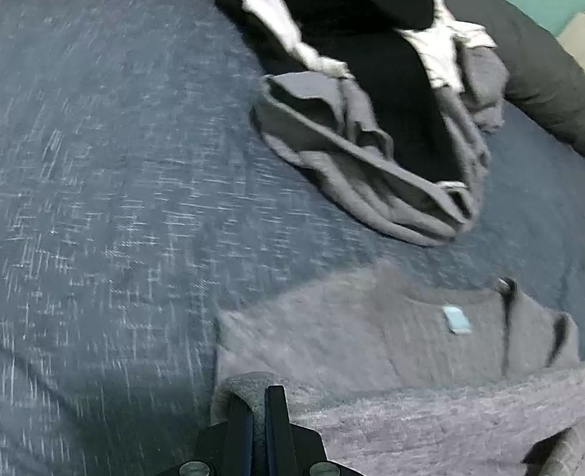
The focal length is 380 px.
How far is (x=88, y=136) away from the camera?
24.4cm

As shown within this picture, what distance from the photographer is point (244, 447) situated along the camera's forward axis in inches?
3.41

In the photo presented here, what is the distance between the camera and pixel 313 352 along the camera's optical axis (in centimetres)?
21.7

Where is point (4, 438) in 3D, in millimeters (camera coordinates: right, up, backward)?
(-137, -91, -126)

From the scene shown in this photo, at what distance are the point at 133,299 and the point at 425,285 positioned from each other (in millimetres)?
227

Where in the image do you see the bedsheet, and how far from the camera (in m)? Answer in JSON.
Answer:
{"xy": [6, 217], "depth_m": 0.187}

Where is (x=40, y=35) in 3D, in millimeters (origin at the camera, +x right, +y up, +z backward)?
(-242, 217, -287)

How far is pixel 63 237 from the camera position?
0.198 m

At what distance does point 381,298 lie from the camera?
0.864 feet

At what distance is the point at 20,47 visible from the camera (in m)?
0.268

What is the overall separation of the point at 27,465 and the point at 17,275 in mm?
104

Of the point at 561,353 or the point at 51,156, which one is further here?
the point at 561,353

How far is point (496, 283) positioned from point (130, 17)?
0.478 meters

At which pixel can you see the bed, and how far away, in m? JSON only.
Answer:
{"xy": [6, 180], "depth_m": 0.199}

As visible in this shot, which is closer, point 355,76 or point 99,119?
point 99,119

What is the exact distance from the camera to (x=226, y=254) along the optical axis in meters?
0.240

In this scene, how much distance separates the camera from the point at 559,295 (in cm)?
43.5

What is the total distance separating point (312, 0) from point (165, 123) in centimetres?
24.9

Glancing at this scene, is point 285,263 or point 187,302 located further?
point 285,263
